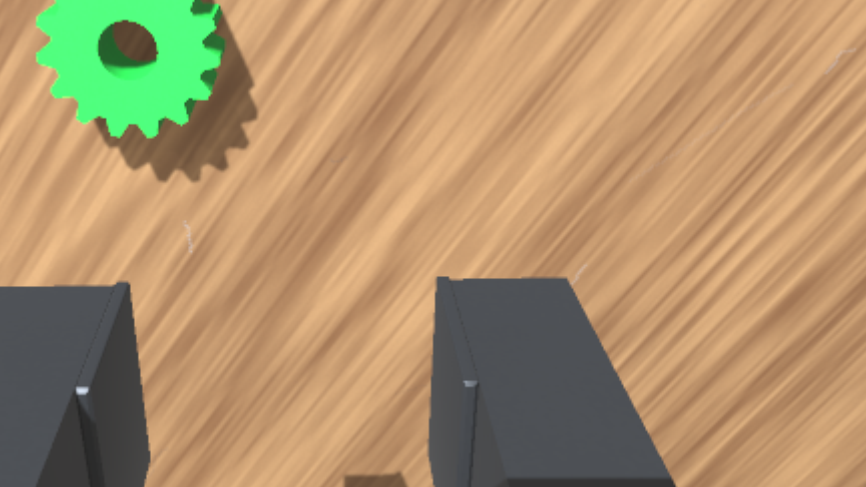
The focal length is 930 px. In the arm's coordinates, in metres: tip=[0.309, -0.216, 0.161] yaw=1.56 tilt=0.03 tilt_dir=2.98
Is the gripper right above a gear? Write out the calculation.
Gear: at (101, 57)
Going straight down, the gripper lands at: (295, 116)
Gap right in the picture ≈ -0.036 m
Gap up in the picture ≈ 0.016 m
Picture right, in the arm's axes = (cos(yaw), sin(yaw)) = (cos(1.56), sin(1.56)) = (0.011, 1.000)
Picture up, in the arm's axes = (-sin(yaw), cos(yaw)) = (-1.000, 0.011)
Move = gap right · picture right + gap up · picture up = -0.036 · (0.011, 1.000) + 0.016 · (-1.000, 0.011) = (-0.016, -0.036) m
Target = tip + move = (0.309, -0.216) + (-0.016, -0.036) = (0.293, -0.252) m
Length of the move = √((-0.016)² + (-0.036)²) = 0.039 m
Lined up (within 0.02 m)? 0.039 ≥ 0.02, so no
